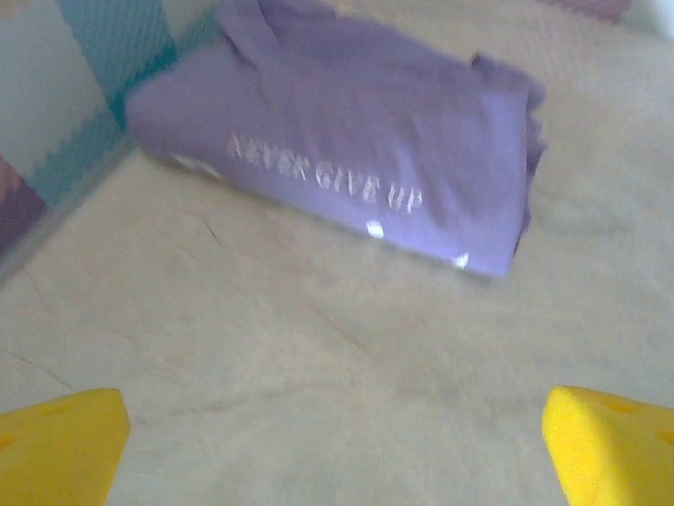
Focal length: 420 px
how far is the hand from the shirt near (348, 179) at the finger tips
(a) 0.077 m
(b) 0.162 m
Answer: (b)
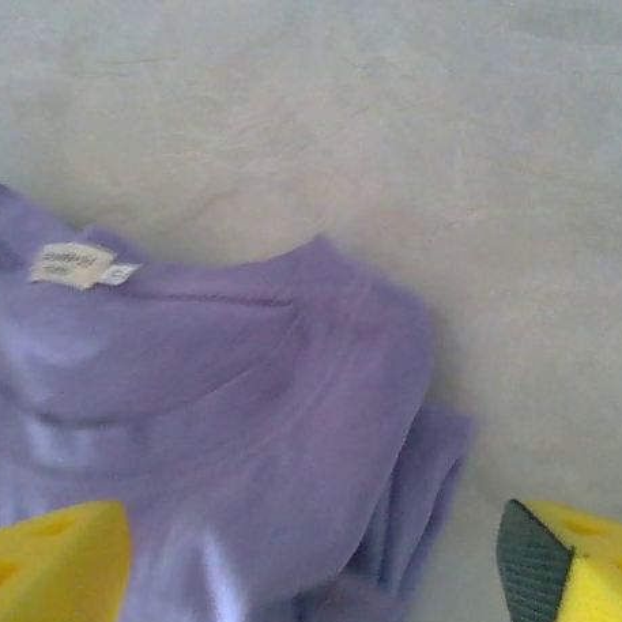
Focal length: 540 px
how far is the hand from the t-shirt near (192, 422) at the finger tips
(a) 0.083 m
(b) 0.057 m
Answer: (a)
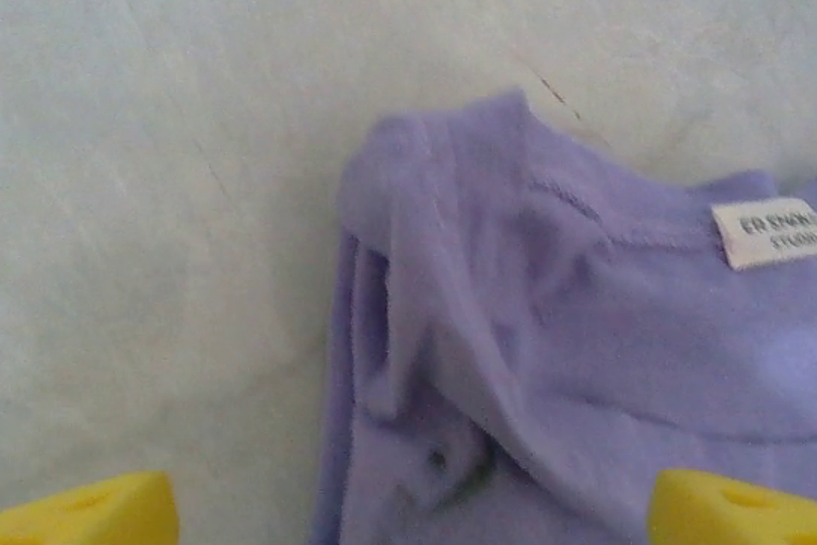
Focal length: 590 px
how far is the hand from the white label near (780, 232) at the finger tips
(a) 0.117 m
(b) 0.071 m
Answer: (a)
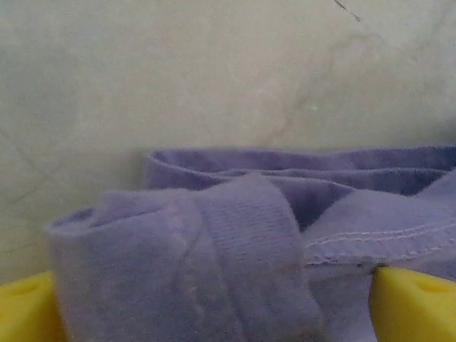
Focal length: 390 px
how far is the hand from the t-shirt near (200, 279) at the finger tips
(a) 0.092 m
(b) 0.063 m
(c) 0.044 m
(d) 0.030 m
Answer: (d)
